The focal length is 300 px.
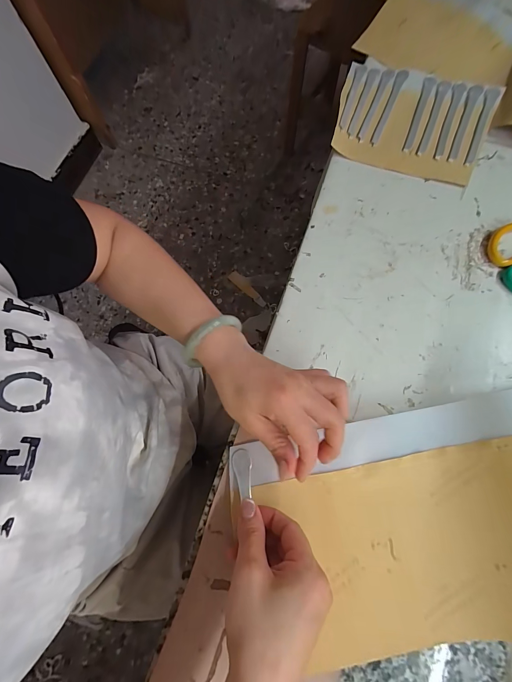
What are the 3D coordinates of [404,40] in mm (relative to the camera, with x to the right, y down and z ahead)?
(261, -529, 528)

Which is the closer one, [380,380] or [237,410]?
[237,410]

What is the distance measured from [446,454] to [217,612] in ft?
0.83

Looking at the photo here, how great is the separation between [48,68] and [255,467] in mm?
1523

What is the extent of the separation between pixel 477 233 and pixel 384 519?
0.37 meters

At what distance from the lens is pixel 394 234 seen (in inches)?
15.89

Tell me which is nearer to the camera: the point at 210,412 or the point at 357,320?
the point at 357,320

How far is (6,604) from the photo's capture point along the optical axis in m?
0.16

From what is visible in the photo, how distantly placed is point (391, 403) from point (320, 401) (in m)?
0.13

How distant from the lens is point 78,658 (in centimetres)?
85.3

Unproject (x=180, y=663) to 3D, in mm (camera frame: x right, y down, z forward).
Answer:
(-64, 273, 254)

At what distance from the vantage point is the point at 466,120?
1.480 ft

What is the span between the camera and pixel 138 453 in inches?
13.15

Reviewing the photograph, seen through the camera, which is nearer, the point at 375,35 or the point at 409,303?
the point at 409,303

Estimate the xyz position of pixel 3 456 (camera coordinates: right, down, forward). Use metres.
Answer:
(-0.144, 0.066, 0.171)

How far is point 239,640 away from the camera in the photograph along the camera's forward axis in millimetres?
190

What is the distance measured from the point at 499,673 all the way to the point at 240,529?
0.24m

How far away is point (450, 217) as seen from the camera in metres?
0.41

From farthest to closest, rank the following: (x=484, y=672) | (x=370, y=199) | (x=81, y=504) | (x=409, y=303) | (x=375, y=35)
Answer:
(x=375, y=35) > (x=370, y=199) > (x=409, y=303) > (x=484, y=672) > (x=81, y=504)

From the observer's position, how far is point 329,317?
0.37m

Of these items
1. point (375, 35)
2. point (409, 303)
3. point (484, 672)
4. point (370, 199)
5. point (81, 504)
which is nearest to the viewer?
point (81, 504)

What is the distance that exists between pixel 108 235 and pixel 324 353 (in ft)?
0.87

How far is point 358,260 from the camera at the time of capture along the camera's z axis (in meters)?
0.39
